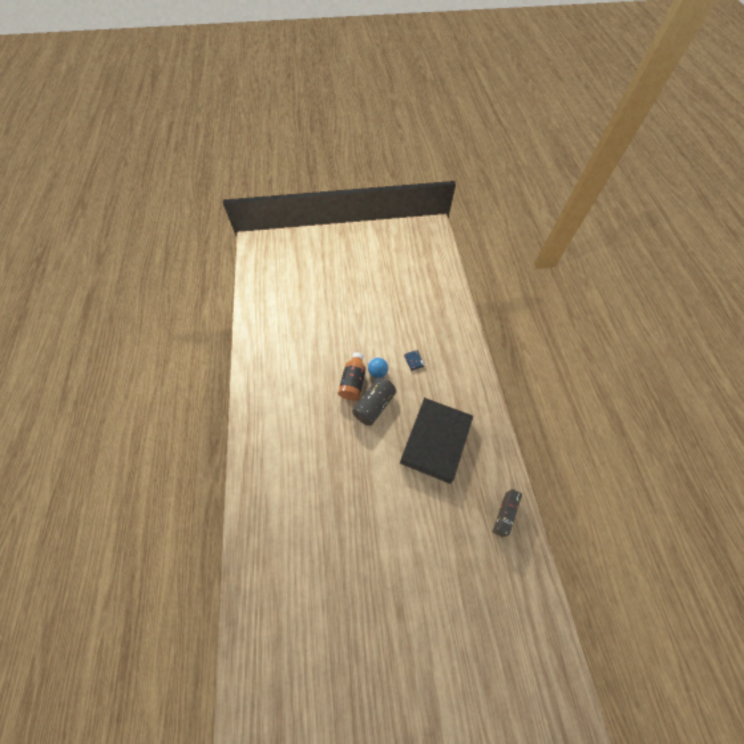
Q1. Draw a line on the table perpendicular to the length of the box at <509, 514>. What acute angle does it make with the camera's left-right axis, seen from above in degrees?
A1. 27 degrees.

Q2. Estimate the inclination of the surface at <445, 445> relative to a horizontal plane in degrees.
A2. 0 degrees.

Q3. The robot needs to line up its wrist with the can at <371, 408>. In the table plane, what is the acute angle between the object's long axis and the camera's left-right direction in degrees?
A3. 55 degrees.

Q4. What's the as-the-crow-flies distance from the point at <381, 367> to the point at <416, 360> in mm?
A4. 116 mm.

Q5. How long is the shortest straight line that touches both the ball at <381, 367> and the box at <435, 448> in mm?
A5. 125 mm.

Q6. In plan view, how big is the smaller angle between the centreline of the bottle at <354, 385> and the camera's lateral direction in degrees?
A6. 79 degrees.

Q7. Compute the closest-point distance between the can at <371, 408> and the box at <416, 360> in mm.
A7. 88 mm.

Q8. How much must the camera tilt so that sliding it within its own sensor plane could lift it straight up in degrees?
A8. 62 degrees.

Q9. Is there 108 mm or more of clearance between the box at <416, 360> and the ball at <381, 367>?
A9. No.

